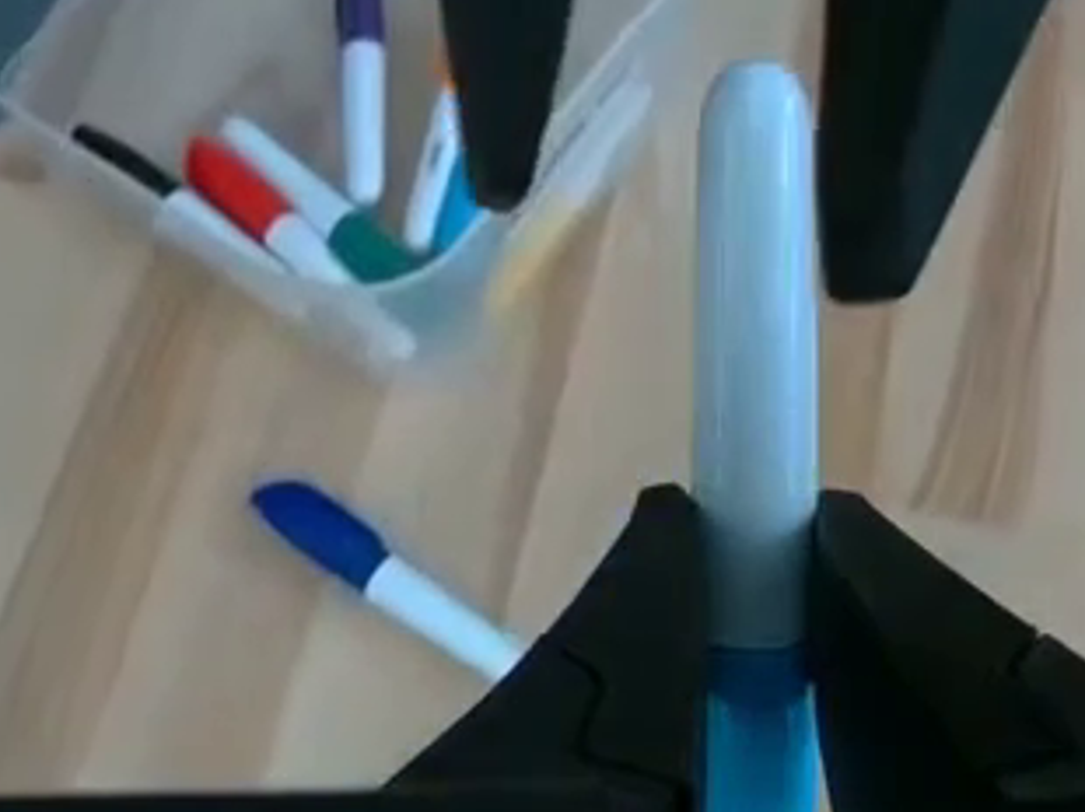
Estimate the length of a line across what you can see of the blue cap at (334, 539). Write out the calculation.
Real size ~ 3.7 cm
Endpoints: (264, 486), (376, 570)
Size in the image = sqrt((376 - 264)**2 + (570 - 486)**2) = 140 px
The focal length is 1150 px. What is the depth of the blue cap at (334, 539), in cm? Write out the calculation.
Distance = focal length * real size / size in the image = 1150 * 3.7 / 140 = 30.4 cm
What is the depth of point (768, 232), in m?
0.100
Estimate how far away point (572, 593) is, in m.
0.293
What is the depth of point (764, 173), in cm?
10.0
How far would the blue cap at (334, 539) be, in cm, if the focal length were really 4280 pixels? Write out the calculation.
Distance = focal length * real size / size in the image = 4280 * 3.7 / 140 = 113.1 cm
